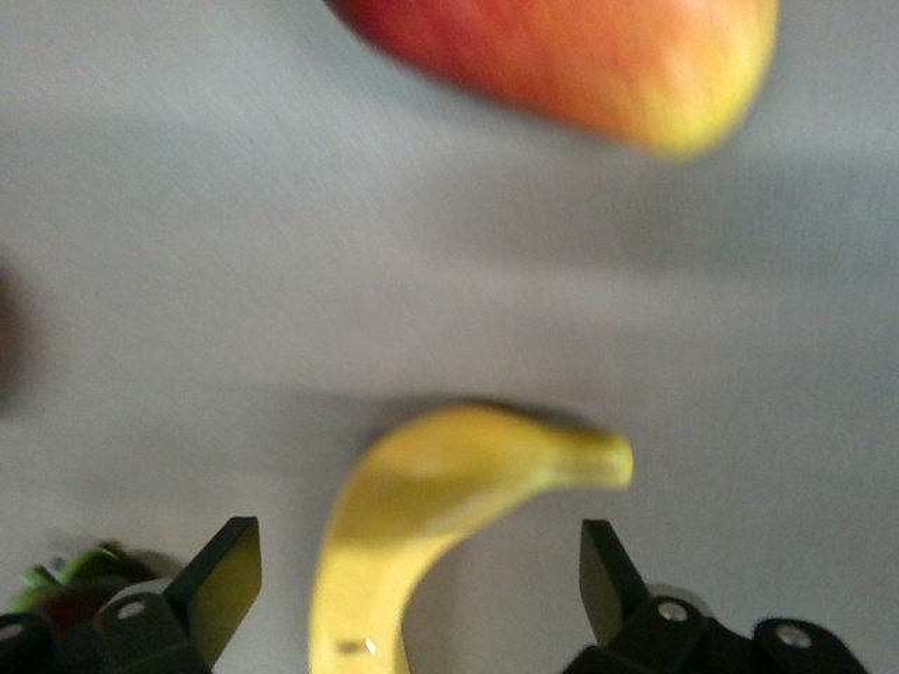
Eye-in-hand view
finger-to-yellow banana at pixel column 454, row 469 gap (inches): 1
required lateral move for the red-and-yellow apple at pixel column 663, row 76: right
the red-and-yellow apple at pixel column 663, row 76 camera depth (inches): 4
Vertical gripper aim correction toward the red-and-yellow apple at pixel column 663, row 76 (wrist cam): up
